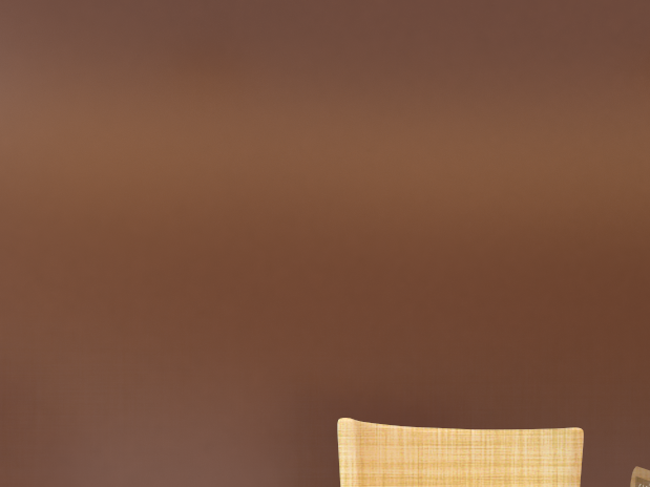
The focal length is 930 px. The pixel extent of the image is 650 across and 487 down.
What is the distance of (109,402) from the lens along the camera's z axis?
3.37m

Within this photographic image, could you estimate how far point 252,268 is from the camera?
3.51 metres

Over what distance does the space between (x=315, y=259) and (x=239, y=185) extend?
0.40 meters

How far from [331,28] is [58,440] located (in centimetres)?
186

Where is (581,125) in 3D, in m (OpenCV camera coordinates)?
(0.98, -0.45, 3.65)

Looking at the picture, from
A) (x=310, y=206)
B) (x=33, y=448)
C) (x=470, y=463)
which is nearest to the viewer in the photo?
(x=470, y=463)

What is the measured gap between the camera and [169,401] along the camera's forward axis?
11.2 ft

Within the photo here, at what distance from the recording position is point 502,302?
11.7 ft

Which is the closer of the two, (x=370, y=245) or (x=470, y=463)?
(x=470, y=463)

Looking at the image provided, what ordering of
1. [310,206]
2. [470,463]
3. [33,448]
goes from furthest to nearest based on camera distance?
1. [310,206]
2. [33,448]
3. [470,463]

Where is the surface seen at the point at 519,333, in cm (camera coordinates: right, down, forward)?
(74, 34, 356)

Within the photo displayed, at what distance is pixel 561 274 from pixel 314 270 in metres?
0.94

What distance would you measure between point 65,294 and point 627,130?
87.1 inches

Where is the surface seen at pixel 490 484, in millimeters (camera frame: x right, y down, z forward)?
(490, 714, 2752)

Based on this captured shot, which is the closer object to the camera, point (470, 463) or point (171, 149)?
point (470, 463)

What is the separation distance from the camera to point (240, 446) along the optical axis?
3435 millimetres

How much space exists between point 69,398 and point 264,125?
1.25m

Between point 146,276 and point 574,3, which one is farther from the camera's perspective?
point 574,3

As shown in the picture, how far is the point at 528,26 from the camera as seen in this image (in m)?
3.69

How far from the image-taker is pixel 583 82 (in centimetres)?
366

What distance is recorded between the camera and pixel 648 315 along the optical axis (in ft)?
11.7

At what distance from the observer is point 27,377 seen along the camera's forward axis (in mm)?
3317

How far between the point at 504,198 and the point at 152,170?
4.42ft
